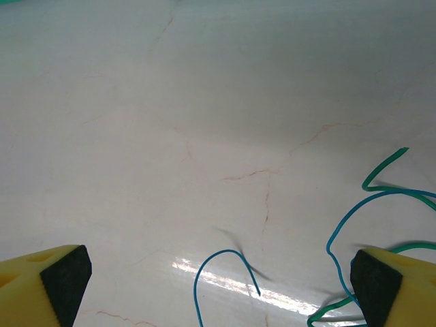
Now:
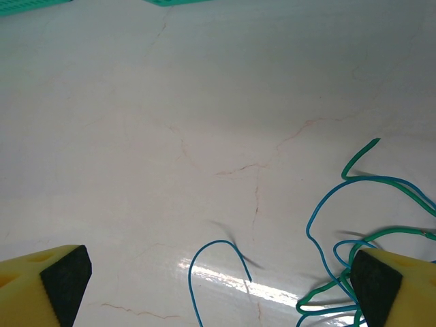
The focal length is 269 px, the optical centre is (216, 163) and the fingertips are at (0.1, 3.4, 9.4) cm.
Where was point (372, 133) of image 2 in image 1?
[397, 142]
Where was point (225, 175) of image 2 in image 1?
[233, 180]
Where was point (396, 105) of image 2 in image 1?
[425, 112]
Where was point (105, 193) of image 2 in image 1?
[103, 194]
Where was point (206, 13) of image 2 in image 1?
[216, 8]
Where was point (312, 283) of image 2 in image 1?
[324, 298]
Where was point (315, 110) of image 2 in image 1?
[334, 115]
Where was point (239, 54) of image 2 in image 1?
[250, 53]
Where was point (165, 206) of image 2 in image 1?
[168, 210]
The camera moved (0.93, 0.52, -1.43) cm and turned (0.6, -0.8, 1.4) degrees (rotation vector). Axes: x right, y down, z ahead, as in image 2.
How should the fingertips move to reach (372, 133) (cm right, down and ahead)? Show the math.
In image 1: (397, 142)
Lens distortion: small
Without the rotation = (397, 142) rotated by (-0.6, 0.8, -1.4) degrees = (402, 140)
Parallax in x = 402 - 372 = 30 px
Pixels from centre = 402 - 216 = 186 px
Depth = (focal length × move right - pixels from centre × move ahead) / parallax = (269 × 0.93 - 186 × (-1.43)) / 30 = (250.17 - (-265.98)) / 30 = 516.15 / 30 = 17.2 cm
Right of the camera = (x - centre x) × depth / focal length = (372 - 216) × 17.2 / 269 = 10.0 cm
Down from the camera = (y - centre y) × depth / focal length = (133 - 163) × 17.2 / 269 = -1.9 cm
From the fingertips = (right, down, depth) - fingertips = (10.0, -1.9, 17.2) - (0.1, 3.4, 9.4) = (9.9, -5.3, 7.8) cm
Between the fingers? no
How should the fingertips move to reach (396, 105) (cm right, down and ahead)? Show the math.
In image 1: (425, 112)
Lens distortion: small
Without the rotation = (425, 112) rotated by (-0.6, 0.8, -1.4) degrees = (429, 109)
Parallax in x = 429 - 396 = 33 px
Pixels from centre = 429 - 216 = 213 px
Depth = (focal length × move right - pixels from centre × move ahead) / parallax = (269 × 0.93 - 213 × (-1.43)) / 33 = (250.17 - (-304.59)) / 33 = 554.76 / 33 = 16.8 cm
Right of the camera ≈ 11.4 cm
Down from the camera ≈ -3.7 cm
From the fingertips = (right, down, depth) - fingertips = (11.4, -3.7, 16.8) - (0.1, 3.4, 9.4) = (11.3, -7.1, 7.4) cm
Between the fingers? no
